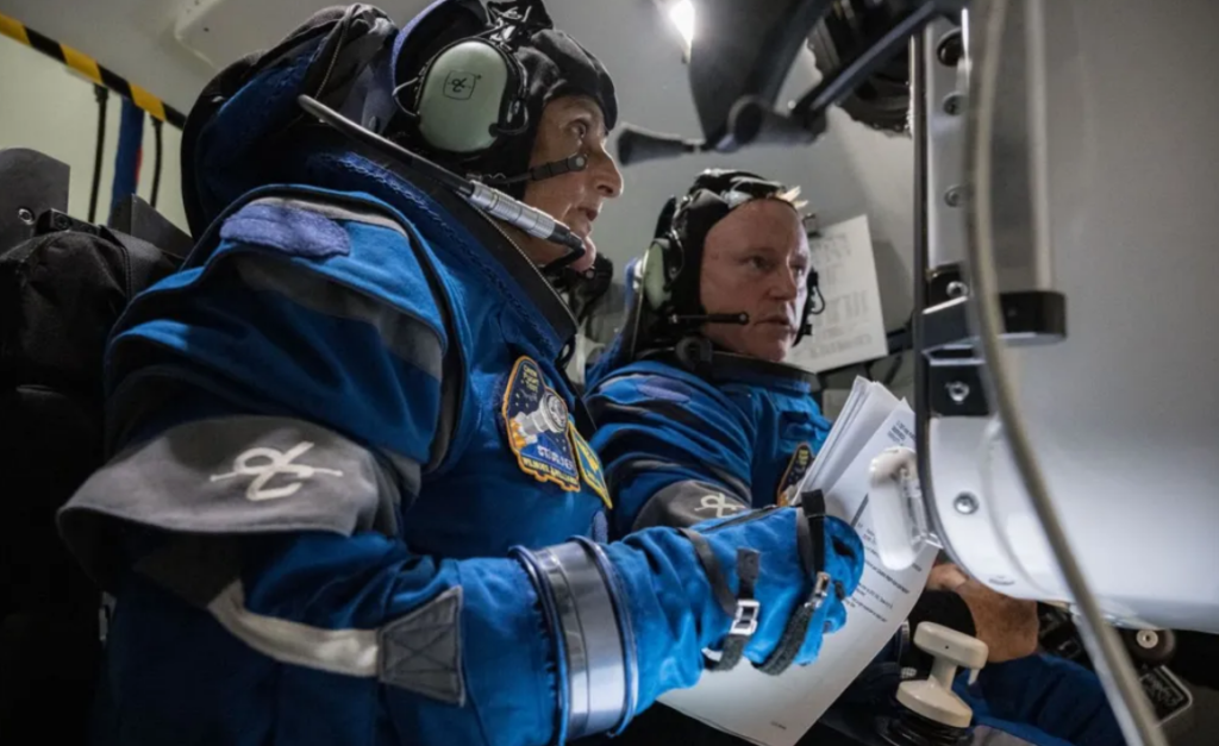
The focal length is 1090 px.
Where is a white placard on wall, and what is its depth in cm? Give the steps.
Position in the image: (844, 301)
Opposite edges: (839, 367), (852, 218)
Span in pixels = √((852 - 839)² + (367 - 218)²) = 150 px
Real span ≈ 22.2 cm
Depth = focal length · real span / span in pixels = 1090 · 22.2 / 150 = 161.3 cm
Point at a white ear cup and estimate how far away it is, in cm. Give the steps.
Position in the image: (463, 96)
Opposite edges: (447, 150), (480, 39)
Span in pixels = √((480 - 447)² + (150 - 39)²) = 116 px
Real span ≈ 9.8 cm
Depth = focal length · real span / span in pixels = 1090 · 9.8 / 116 = 92.1 cm
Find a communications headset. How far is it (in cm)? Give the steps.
Position in the image: (686, 259)
Opposite edges: (656, 324), (761, 180)
Span in pixels = √((761 - 656)² + (324 - 180)²) = 178 px
Real span ≈ 23.1 cm
Depth = focal length · real span / span in pixels = 1090 · 23.1 / 178 = 141.5 cm
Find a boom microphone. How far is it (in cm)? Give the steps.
Position in the image: (547, 169)
Opposite edges: (487, 182), (588, 160)
Span in pixels = √((588 - 487)² + (182 - 160)²) = 103 px
Real span ≈ 9.4 cm
Depth = focal length · real span / span in pixels = 1090 · 9.4 / 103 = 99.5 cm
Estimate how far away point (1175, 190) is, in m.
0.634
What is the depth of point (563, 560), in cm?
73.4
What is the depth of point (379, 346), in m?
0.720
